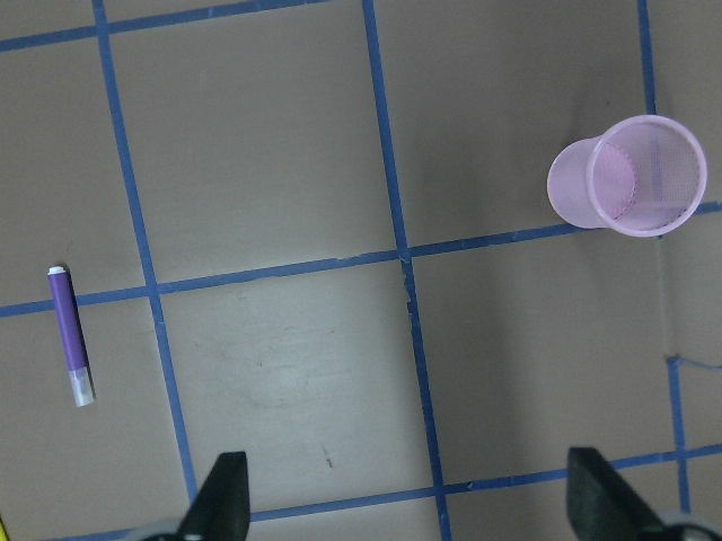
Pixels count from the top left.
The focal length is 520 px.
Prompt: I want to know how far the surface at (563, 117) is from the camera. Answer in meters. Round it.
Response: 0.48 m

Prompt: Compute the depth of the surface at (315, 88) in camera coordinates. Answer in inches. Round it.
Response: 19 in

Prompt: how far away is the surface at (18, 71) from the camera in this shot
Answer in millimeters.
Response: 476 mm

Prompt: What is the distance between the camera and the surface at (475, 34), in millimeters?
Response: 474 mm

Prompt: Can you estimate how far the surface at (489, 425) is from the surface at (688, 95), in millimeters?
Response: 362 mm

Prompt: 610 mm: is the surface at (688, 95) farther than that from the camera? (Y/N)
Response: N

